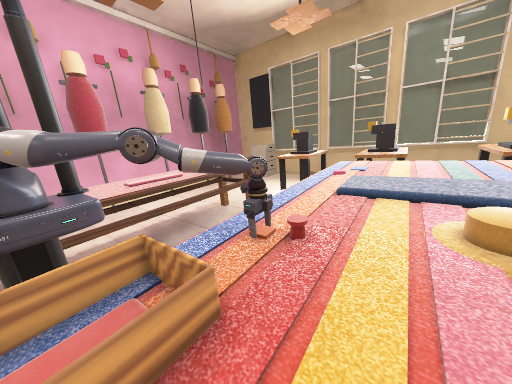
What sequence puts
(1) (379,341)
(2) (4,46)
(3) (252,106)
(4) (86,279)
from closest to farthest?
(1) (379,341) < (4) (86,279) < (2) (4,46) < (3) (252,106)

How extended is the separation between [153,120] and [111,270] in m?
3.91

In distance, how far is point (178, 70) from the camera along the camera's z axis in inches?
186.04

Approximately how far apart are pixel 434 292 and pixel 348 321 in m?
0.20

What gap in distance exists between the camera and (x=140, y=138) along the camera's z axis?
20.71 inches

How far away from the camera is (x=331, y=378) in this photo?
0.889ft

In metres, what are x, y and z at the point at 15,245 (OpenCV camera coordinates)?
(-0.586, 0.130, 0.485)

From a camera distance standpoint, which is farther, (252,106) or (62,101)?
(252,106)

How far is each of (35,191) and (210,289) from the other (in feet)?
1.93

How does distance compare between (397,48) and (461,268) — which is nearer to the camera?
(461,268)

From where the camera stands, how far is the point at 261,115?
5.93 metres

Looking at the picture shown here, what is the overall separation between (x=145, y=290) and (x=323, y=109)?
5.40 metres

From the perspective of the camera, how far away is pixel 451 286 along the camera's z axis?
0.41 metres

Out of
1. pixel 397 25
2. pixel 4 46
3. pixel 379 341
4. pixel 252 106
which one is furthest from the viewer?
pixel 252 106

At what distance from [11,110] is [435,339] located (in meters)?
4.69

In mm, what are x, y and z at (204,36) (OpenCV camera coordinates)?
(-1258, -3798, 4866)

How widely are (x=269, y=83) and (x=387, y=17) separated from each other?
9.009 feet

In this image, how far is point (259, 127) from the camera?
19.926 feet

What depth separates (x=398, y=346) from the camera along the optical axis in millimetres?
303

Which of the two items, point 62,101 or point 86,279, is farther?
point 62,101

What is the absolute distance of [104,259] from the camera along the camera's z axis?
451 millimetres

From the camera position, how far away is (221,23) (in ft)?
14.41

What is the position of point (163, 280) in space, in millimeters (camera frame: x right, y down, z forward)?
(-231, 221, 498)
